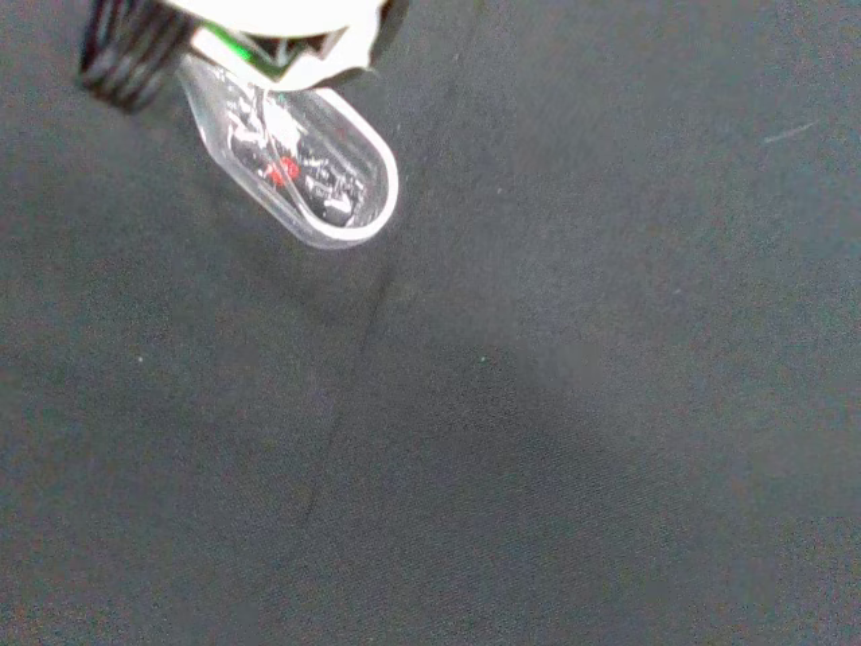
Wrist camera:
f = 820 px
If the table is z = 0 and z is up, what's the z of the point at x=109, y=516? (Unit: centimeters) It's 0.0 cm up.
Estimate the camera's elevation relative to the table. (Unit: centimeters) The camera is at 22.4 cm.
